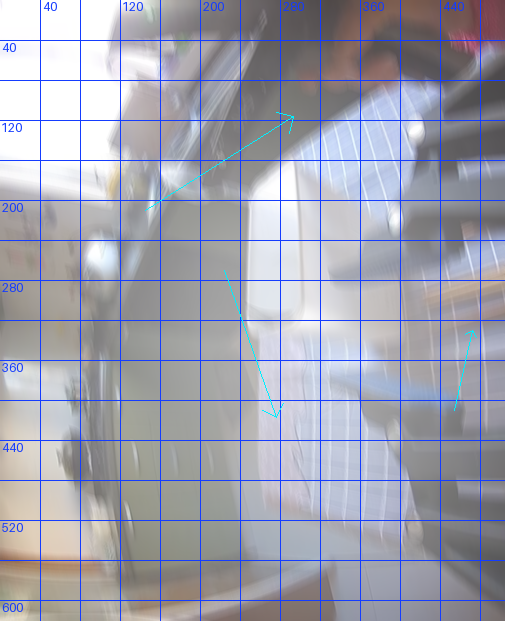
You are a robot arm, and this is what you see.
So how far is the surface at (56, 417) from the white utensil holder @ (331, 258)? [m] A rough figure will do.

~2.1 m

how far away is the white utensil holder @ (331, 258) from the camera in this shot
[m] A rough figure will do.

~0.2 m

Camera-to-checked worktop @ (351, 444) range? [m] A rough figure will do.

~0.3 m

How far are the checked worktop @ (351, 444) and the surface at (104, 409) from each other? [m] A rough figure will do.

~1.5 m

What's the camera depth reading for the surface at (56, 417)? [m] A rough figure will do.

~1.7 m

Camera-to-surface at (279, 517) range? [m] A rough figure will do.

~1.3 m

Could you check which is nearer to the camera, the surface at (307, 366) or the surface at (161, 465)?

The surface at (307, 366)

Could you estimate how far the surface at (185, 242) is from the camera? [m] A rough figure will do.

~1.1 m

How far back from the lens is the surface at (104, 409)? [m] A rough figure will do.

~1.4 m

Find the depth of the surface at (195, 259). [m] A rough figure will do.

~1.2 m

